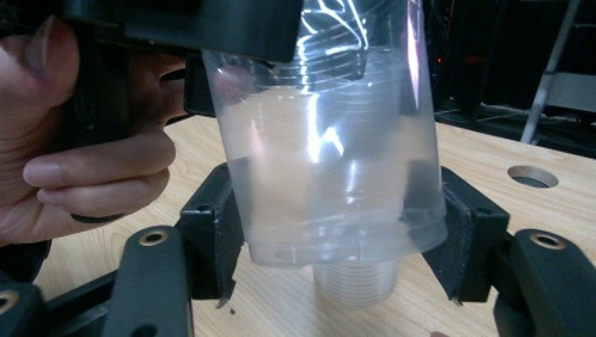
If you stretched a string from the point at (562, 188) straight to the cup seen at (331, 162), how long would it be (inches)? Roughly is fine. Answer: About 16 inches.
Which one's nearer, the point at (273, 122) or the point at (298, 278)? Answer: The point at (273, 122).
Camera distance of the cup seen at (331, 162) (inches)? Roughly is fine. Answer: About 3 inches.
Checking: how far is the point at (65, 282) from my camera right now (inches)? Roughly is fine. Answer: About 11 inches.
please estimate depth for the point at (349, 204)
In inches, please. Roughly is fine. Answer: About 3 inches.
